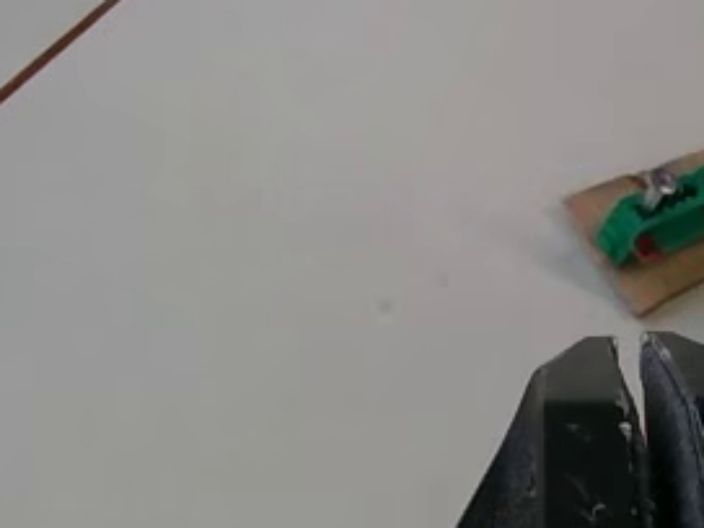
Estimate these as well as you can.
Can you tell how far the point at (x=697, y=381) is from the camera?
0.078 m or so.
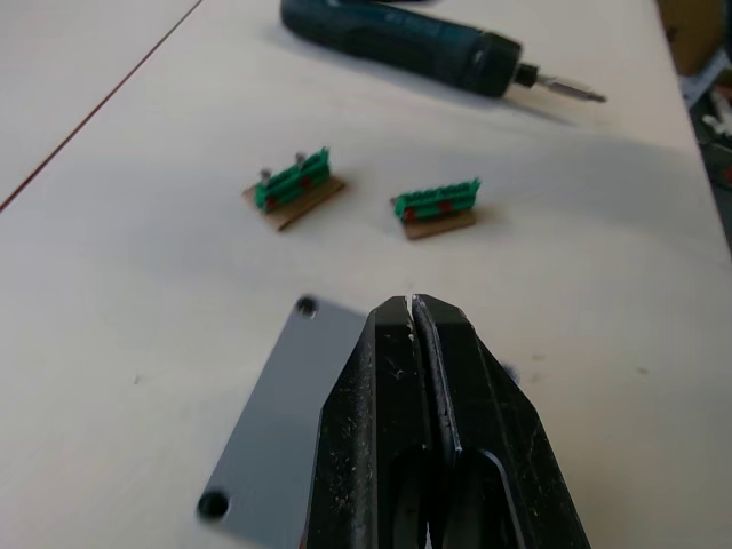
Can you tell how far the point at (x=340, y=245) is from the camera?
0.234 m or so.
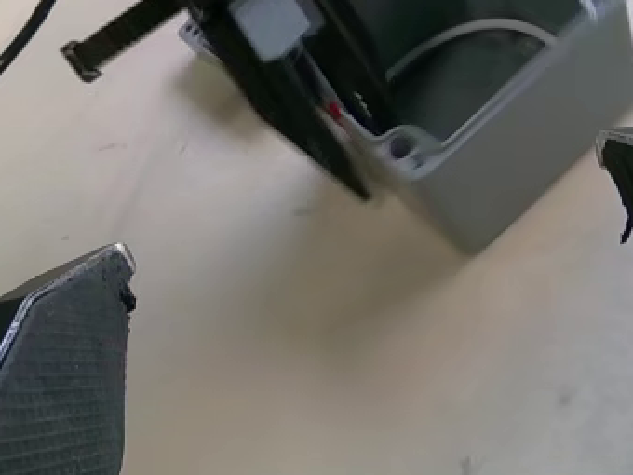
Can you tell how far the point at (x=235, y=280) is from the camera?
0.232 m or so.
